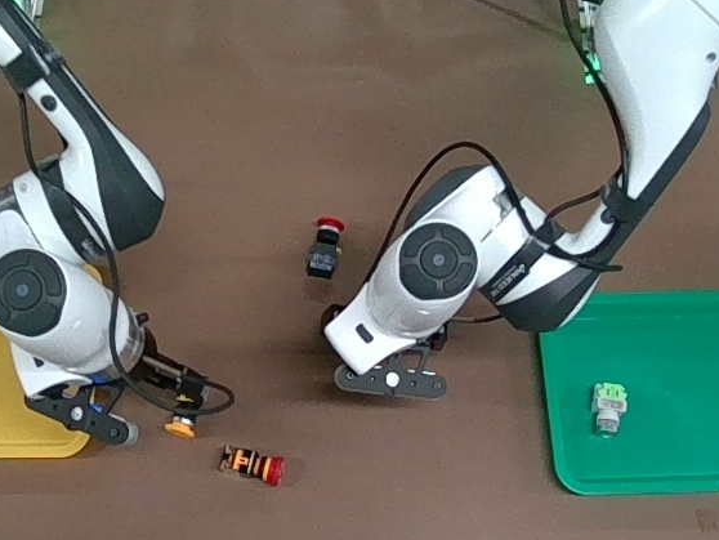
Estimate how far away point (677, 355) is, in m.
1.11
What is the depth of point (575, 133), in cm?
121.3
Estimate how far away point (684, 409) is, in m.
1.08
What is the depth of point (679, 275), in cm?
114.3
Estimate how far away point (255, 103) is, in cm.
121.8
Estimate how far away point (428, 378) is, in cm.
91.2
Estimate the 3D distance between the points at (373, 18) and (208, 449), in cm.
69.3
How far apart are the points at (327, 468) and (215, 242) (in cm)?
35.0
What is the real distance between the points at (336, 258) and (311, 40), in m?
0.36
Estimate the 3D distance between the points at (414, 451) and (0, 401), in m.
0.54
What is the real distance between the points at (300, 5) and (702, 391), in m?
0.80
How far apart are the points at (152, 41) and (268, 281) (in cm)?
43.0
